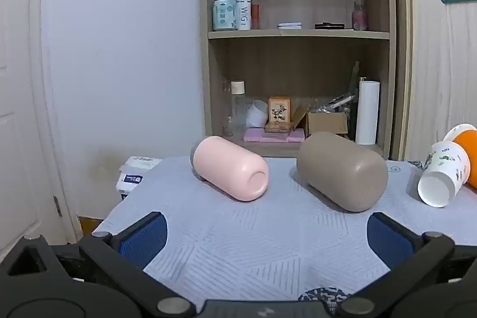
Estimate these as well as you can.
Q1. The pink cup width, in mm? A rough figure will do. Answer in a sentence.
A1. The pink cup is approximately 58 millimeters in width.

